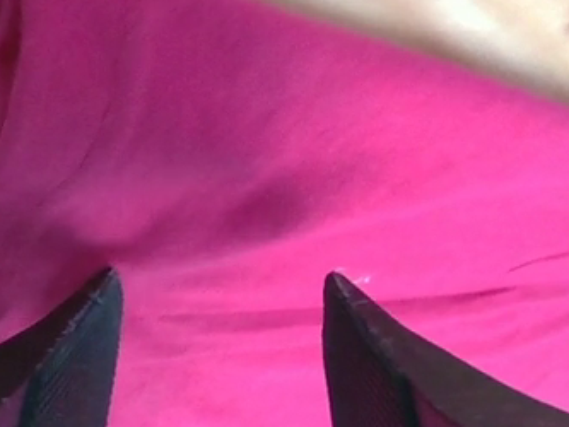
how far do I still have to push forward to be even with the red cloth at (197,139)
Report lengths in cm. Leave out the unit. 1.8
